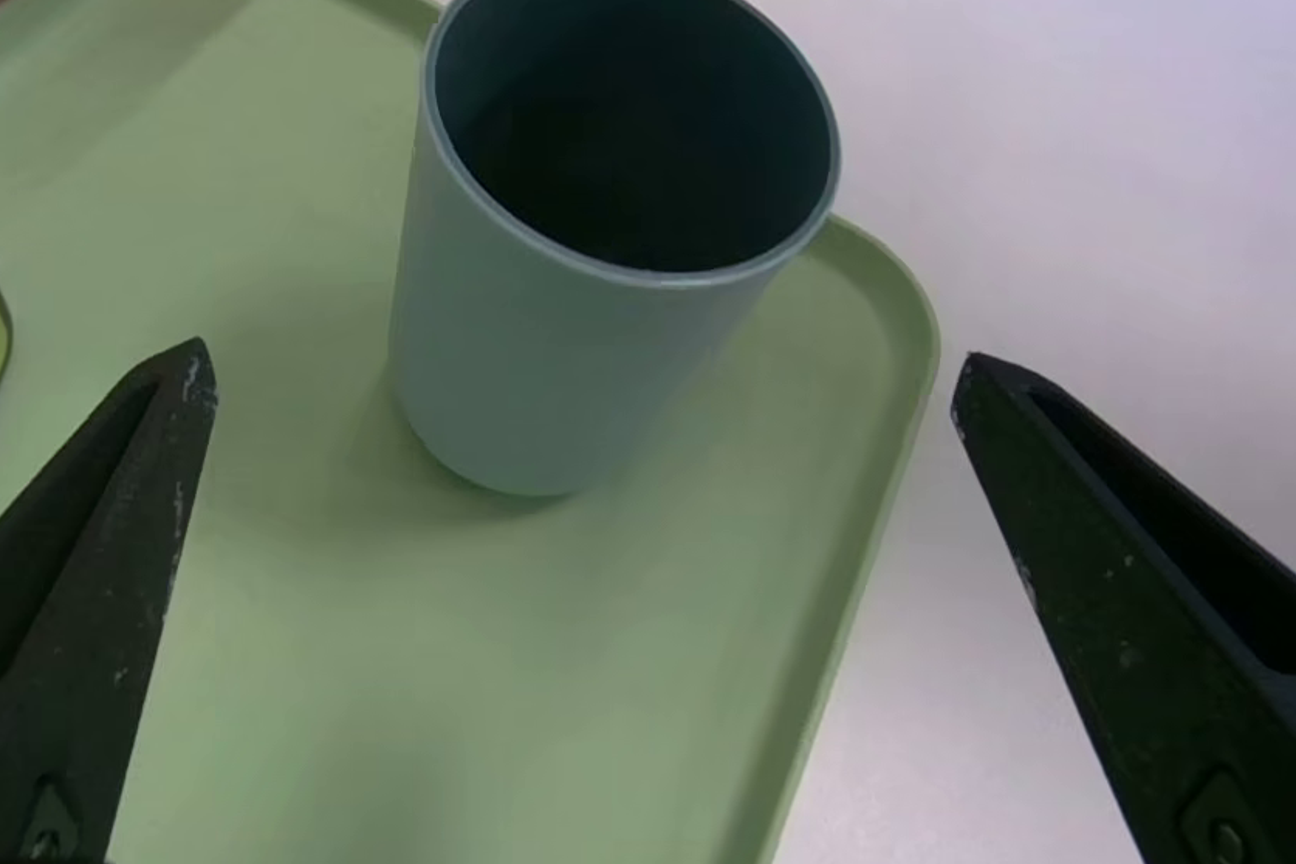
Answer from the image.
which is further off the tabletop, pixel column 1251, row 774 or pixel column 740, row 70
Pixel column 1251, row 774.
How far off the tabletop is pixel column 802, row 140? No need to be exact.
About 0.10 m.
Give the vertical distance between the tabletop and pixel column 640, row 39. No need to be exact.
About 0.09 m.
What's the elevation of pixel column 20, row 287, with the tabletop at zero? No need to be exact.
About 0.00 m.
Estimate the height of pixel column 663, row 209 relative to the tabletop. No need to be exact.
About 0.06 m.
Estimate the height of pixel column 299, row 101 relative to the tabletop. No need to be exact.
About 0.00 m.
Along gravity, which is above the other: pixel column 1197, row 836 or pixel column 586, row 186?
Pixel column 1197, row 836.
